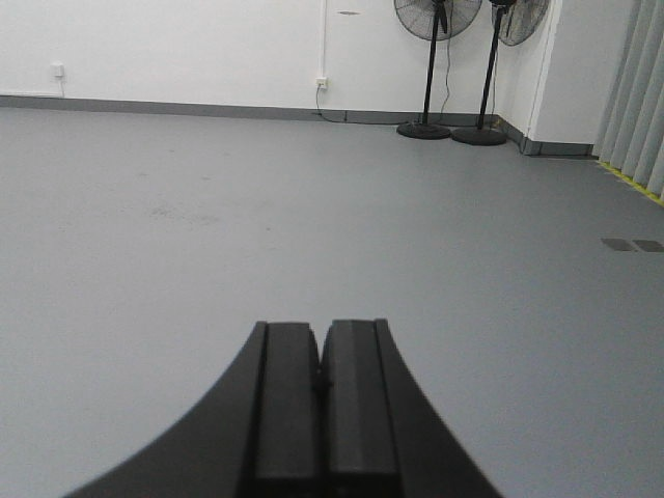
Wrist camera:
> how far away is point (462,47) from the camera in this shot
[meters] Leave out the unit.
3.611
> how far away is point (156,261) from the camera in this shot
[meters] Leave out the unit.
1.903
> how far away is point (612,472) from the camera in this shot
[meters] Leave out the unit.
1.120
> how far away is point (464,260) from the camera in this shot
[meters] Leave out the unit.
1.969
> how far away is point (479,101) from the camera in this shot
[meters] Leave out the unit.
3.765
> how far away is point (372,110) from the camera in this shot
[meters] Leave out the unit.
3.856
